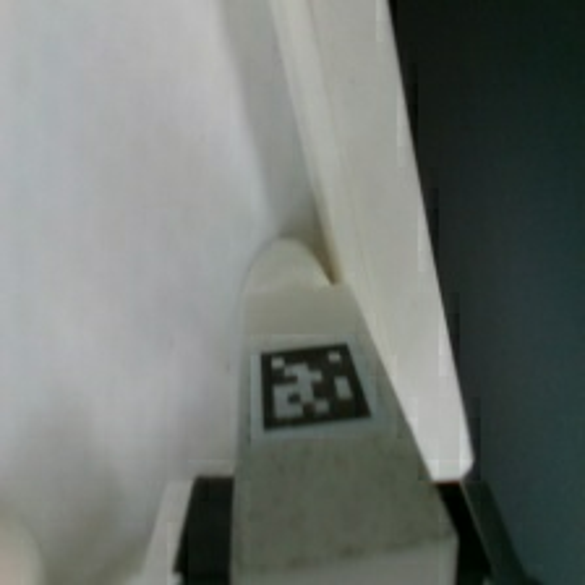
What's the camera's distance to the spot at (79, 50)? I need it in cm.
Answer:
Its depth is about 13.1 cm.
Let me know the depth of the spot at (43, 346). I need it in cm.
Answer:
Close to 14.2 cm.
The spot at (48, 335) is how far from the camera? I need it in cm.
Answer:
I'd say 14.2 cm.
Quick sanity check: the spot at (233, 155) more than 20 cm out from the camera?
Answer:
no
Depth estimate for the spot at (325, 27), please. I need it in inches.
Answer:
4.6 in.
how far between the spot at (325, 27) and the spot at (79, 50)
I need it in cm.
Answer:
The distance is about 7.8 cm.
